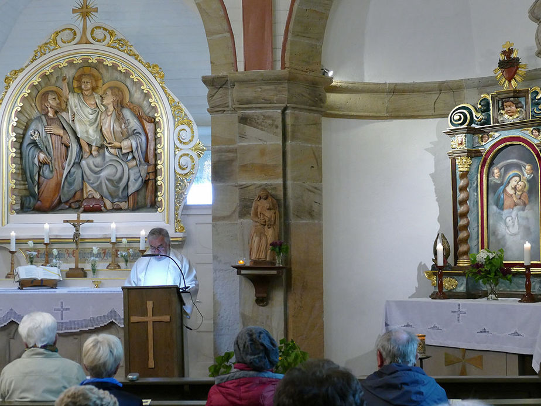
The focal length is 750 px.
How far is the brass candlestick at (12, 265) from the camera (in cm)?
951.6
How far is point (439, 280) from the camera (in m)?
7.957
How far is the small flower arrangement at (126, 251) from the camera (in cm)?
959.4
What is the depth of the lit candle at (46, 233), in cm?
944.5
